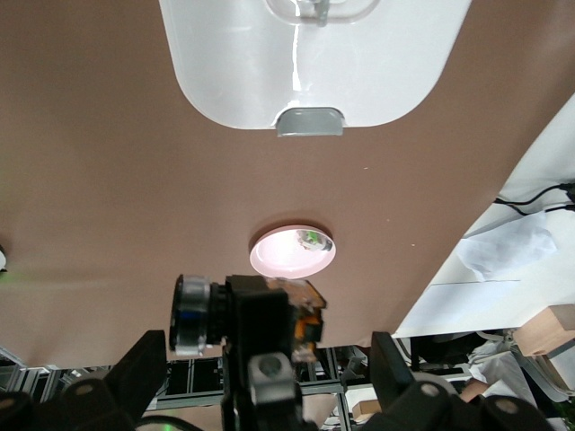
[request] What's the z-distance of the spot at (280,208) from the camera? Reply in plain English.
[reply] Looking through the camera, the spot at (280,208) is about 65.6 centimeters away.
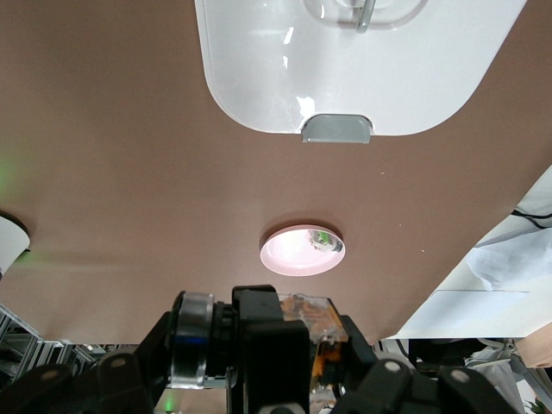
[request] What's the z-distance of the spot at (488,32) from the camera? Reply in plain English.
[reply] Looking through the camera, the spot at (488,32) is about 25.4 centimeters away.
